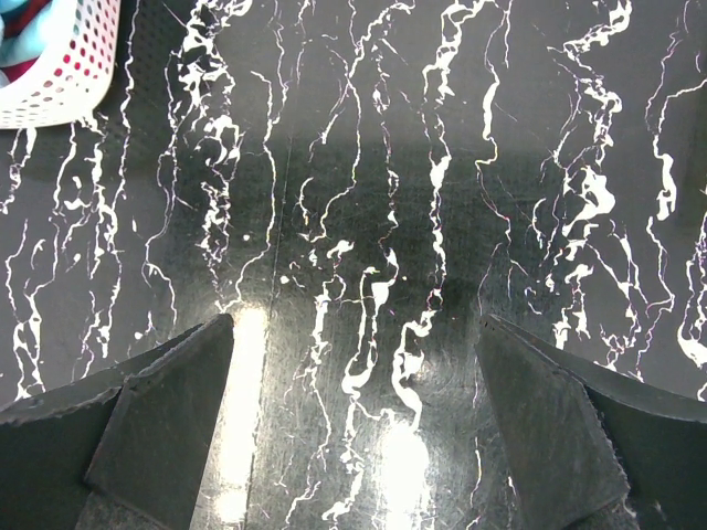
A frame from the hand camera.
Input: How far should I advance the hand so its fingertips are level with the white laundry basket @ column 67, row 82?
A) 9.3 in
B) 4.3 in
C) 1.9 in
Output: A
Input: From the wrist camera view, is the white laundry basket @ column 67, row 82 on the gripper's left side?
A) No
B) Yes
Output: B
